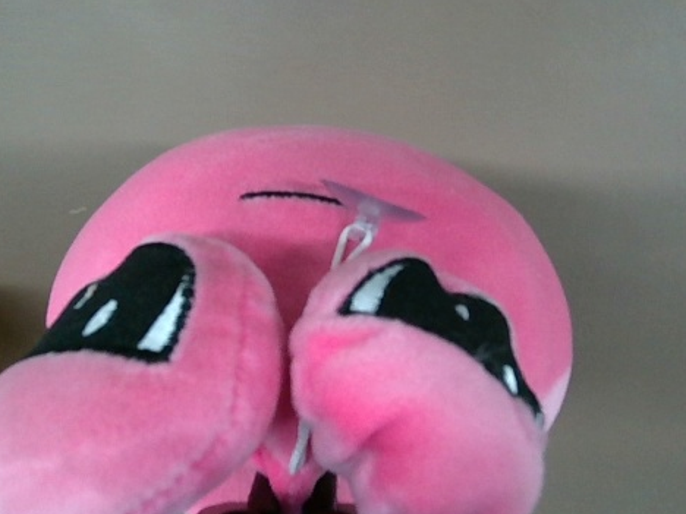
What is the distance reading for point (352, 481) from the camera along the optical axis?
0.10 metres

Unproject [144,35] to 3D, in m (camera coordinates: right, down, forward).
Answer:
(-0.109, -0.121, 0.314)

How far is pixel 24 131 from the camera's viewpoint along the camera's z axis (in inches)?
12.92

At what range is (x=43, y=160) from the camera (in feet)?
1.09

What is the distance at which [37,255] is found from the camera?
0.35m

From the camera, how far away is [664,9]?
308 millimetres

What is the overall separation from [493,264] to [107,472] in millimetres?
111

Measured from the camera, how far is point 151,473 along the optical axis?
0.08 meters

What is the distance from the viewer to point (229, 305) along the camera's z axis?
0.329 ft

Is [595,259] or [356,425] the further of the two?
[595,259]

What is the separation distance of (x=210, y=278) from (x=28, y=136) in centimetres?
28.6

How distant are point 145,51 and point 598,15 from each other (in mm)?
248

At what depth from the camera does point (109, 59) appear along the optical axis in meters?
0.32

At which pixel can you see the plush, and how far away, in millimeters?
(307, 350), 100 millimeters

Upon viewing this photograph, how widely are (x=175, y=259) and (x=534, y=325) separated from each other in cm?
11.1

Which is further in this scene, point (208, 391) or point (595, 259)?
point (595, 259)

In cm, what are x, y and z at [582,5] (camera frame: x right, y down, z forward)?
(12.9, -13.5, 30.8)

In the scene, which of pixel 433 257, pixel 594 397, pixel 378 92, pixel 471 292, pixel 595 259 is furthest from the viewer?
pixel 594 397
